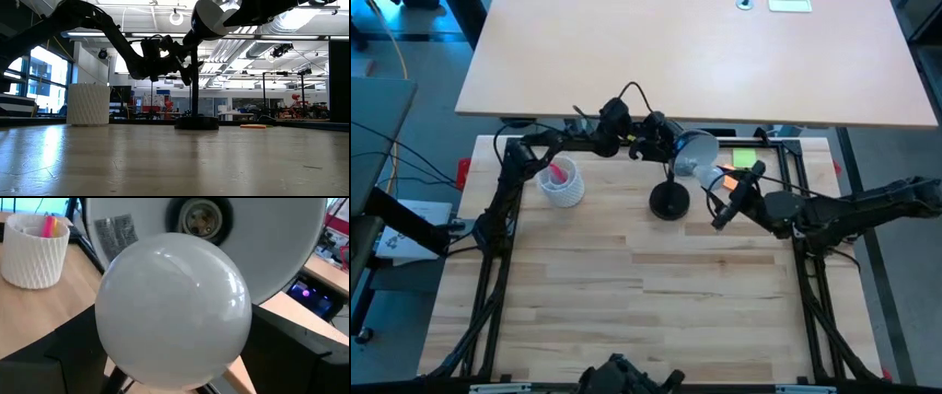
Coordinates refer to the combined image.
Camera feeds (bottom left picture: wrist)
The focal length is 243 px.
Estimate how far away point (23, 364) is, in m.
0.044
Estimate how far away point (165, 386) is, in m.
0.080
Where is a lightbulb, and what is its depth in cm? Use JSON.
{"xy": [172, 312], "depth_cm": 7.5}
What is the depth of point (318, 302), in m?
2.494
